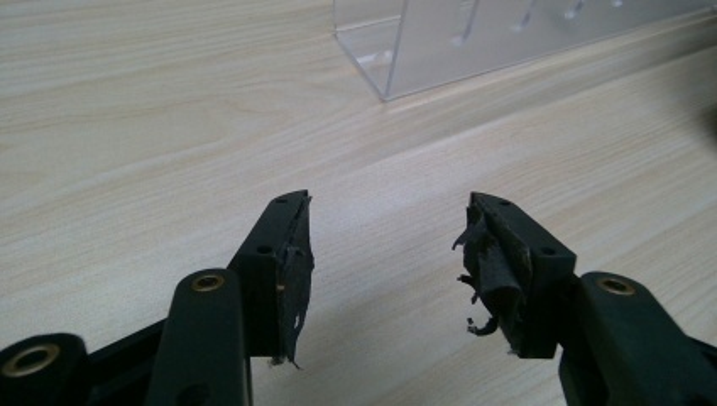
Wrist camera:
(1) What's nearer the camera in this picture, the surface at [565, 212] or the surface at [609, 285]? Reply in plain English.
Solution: The surface at [609, 285].
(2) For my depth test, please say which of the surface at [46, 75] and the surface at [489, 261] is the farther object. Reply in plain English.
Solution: The surface at [46, 75], I'd say.
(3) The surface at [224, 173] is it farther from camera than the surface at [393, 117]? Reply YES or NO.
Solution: NO
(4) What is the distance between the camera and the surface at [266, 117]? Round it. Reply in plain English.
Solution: 19 cm, roughly.
